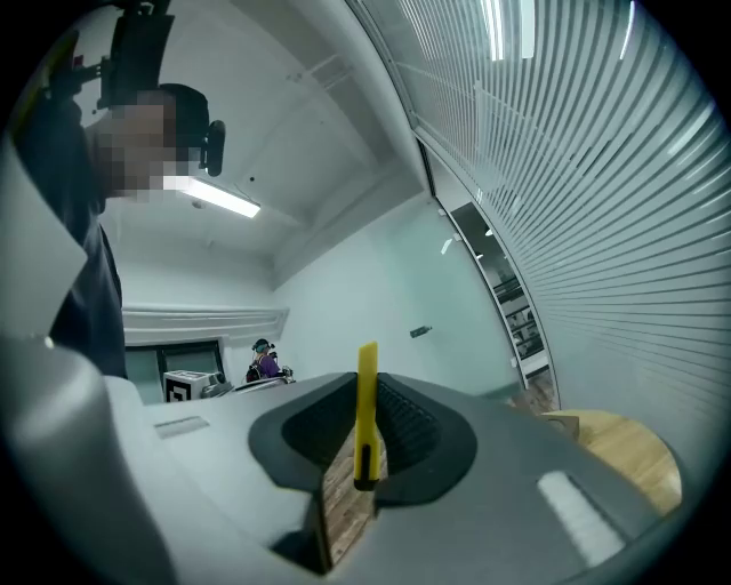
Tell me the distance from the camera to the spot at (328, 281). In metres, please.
2.50
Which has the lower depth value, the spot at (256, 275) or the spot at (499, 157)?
spot at (499, 157)
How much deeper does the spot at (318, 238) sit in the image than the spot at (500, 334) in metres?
1.30
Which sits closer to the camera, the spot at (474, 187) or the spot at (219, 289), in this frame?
spot at (474, 187)
